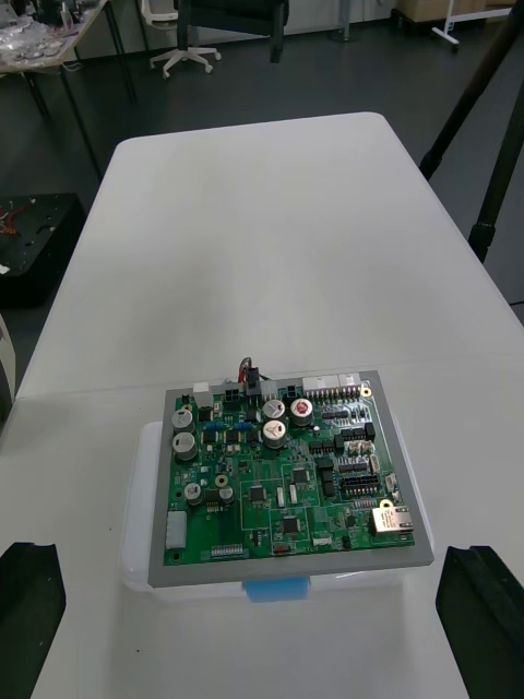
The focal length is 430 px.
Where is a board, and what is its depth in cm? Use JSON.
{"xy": [286, 475], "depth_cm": 32.5}
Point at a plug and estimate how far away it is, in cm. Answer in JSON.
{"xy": [251, 379], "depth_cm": 36.8}
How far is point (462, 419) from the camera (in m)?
0.508
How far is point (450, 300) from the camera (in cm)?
64.8
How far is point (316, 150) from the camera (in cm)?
103.0
